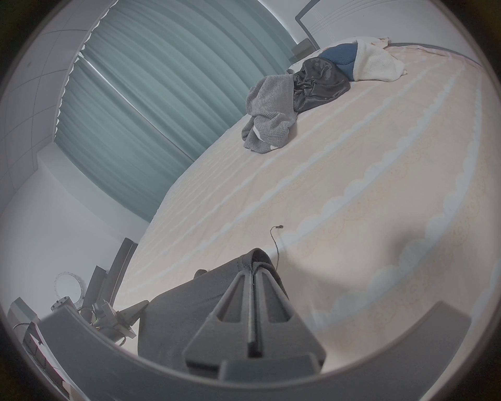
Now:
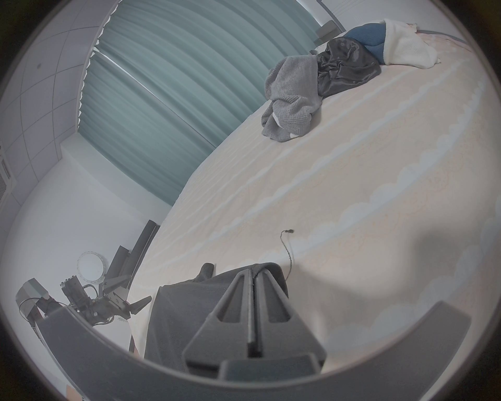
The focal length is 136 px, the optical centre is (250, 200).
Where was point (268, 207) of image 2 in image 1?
[257, 210]
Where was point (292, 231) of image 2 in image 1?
[281, 226]
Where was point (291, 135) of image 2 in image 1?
[271, 147]
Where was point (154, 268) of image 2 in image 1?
[137, 286]
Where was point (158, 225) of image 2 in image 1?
[135, 243]
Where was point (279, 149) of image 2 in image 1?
[260, 159]
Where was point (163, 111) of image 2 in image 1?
[141, 124]
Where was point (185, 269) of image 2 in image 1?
[175, 279]
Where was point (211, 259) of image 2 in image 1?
[203, 266]
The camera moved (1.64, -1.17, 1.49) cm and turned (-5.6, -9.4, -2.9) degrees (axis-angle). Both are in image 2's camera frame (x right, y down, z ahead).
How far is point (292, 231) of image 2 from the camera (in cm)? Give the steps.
In image 1: (281, 226)
Lens distortion: small
Without the rotation = (281, 226) rotated by (5.6, 9.4, 2.9) degrees = (304, 216)
Parallax in y = 216 - 231 = -15 px
Pixels from centre = 216 - 200 = 16 px
Depth = (focal length * move down - pixels from centre * move ahead) / parallax = (136 * (-1.17) - 16 * 1.49) / (-15) = (-159.12 - 23.84) / (-15) = -182.96 / (-15) = 12.2 cm
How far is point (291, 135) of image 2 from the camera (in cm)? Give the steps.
In image 1: (271, 147)
Lens distortion: too large to triangulate
Estimated depth: about 22.0 cm
